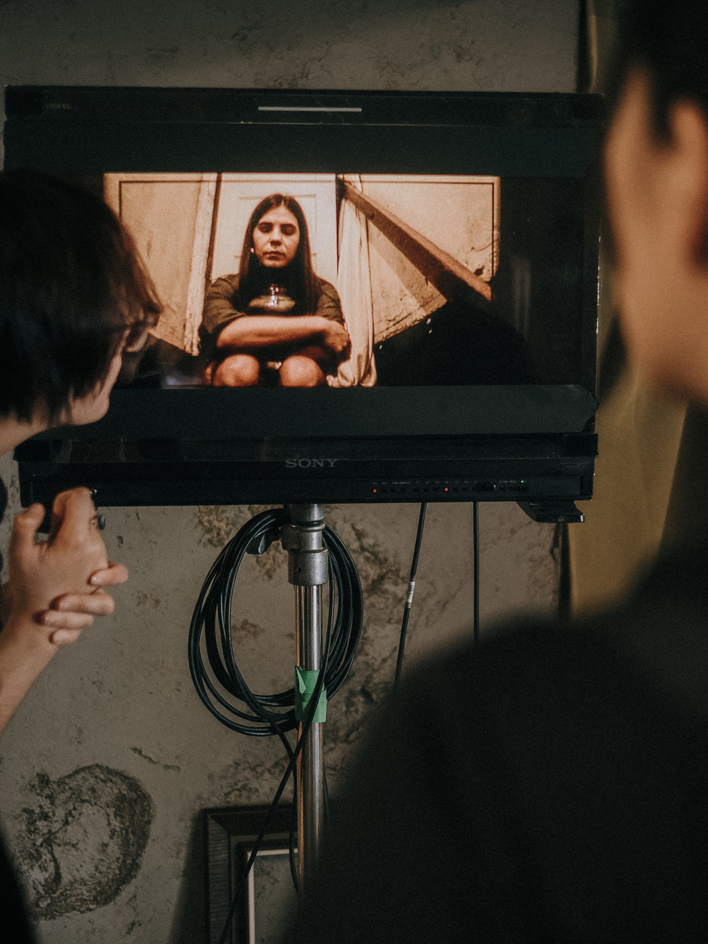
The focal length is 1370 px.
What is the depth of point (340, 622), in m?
1.495
